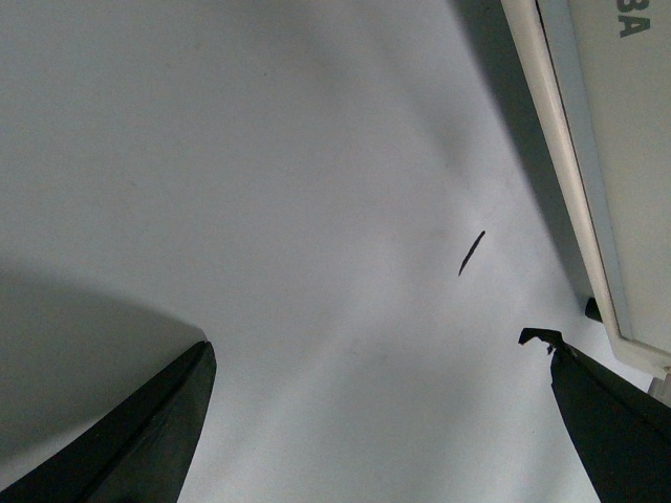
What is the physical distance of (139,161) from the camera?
0.079 m

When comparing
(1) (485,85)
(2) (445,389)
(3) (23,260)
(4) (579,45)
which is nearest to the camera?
(3) (23,260)

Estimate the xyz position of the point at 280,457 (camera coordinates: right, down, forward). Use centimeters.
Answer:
(-1.7, 6.1, 12.7)

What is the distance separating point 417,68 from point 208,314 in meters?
0.090

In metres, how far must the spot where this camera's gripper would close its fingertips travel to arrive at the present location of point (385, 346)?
0.049

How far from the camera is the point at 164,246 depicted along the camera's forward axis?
0.285 feet

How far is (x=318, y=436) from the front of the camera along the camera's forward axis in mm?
136

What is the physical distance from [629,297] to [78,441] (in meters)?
0.236

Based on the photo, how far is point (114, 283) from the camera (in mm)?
82

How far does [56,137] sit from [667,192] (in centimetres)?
16.0

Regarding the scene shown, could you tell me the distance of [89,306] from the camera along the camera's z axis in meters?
0.081

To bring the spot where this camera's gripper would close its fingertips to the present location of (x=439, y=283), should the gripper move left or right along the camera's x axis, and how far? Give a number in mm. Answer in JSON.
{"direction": "right", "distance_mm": 32}

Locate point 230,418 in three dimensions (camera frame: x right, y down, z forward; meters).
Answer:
(-0.028, 0.042, 0.110)

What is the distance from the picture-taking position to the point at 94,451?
0.065 m

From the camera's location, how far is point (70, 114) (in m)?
0.070

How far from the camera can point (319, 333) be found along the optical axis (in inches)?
4.88

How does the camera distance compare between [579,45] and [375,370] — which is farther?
[375,370]

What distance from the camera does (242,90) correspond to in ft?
0.291

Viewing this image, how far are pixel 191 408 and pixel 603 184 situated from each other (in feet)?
0.478

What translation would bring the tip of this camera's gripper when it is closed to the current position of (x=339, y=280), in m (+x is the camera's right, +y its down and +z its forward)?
(-0.008, -0.015, 0.022)

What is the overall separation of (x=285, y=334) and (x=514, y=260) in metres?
0.134

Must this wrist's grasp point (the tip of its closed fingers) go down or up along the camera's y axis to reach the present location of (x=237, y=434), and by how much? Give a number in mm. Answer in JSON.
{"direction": "down", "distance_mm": 26}

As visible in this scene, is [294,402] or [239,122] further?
[294,402]

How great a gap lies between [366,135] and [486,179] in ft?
0.230

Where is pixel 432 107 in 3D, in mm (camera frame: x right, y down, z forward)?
(30, -47, 130)

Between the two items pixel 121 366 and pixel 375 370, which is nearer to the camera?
pixel 121 366

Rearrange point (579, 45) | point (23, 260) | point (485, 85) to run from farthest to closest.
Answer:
point (485, 85) > point (579, 45) > point (23, 260)
